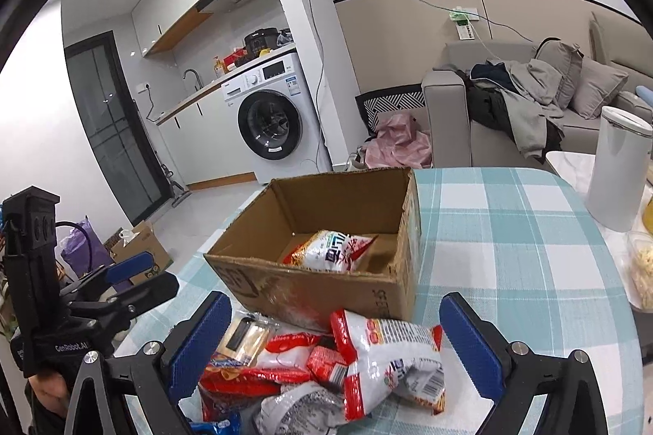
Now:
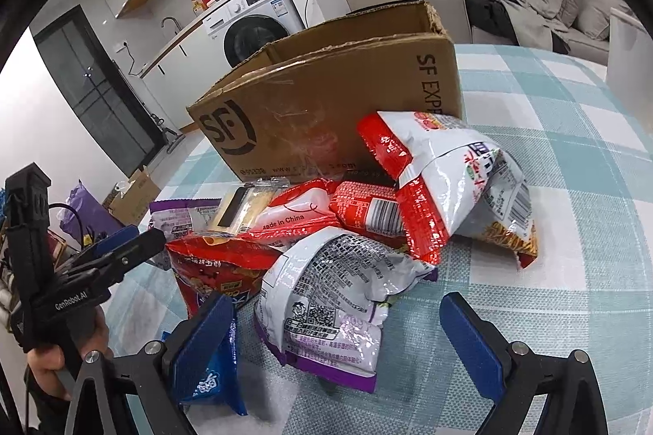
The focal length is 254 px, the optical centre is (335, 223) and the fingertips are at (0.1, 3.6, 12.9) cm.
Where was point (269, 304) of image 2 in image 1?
[265, 424]
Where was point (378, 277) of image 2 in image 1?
[332, 414]
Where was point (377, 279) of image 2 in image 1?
[332, 415]
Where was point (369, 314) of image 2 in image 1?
[324, 434]
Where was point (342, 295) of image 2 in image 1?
[309, 421]
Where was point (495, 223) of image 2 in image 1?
[410, 395]
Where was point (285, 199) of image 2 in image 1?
[278, 348]
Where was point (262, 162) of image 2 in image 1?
[262, 306]
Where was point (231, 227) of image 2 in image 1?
[237, 352]
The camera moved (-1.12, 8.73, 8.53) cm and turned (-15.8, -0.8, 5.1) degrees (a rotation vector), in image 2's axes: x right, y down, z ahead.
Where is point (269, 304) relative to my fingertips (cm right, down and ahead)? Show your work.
Same point in image 1: (265, 424)
Lens distortion: too large to triangulate
Depth ≈ 11.9 cm
Right of the camera ≈ -3.3 cm
Down from the camera ≈ 4.0 cm
Offset = (right, down, depth) - fingertips = (-3.3, 4.0, 11.9) - (0.1, 3.6, 12.9) = (-3.4, 0.4, -1.0) cm
Between the fingers? maybe
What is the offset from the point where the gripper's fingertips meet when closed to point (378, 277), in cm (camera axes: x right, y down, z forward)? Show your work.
Same point in image 1: (332, 414)
Lens distortion: too large to triangulate
Depth ≈ 13.8 cm
Right of the camera = (x - centre x) × depth / focal length = (378 - 335) × 13.8 / 254 = 2.3 cm
Down from the camera = (y - centre y) × depth / focal length = (277 - 223) × 13.8 / 254 = 2.9 cm
Offset = (right, down, depth) - fingertips = (2.3, 2.9, 13.8) - (0.1, 3.6, 12.9) = (2.2, -0.7, 0.9) cm
Between the fingers? maybe
